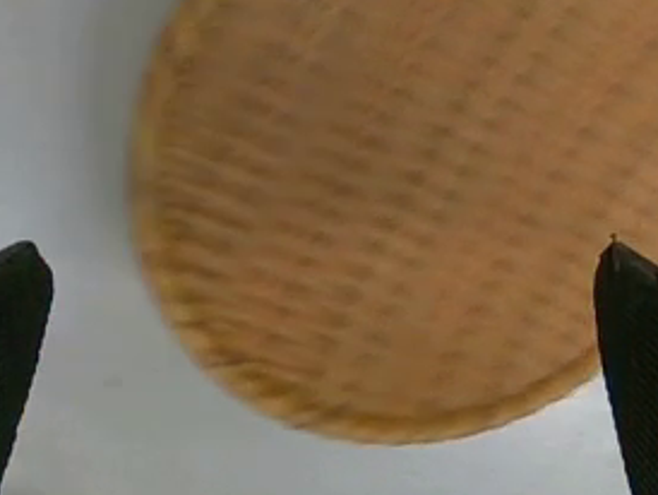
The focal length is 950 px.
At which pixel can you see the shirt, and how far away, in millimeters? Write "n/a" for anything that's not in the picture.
n/a
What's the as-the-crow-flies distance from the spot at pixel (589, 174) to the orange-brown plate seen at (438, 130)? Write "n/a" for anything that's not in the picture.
53 mm
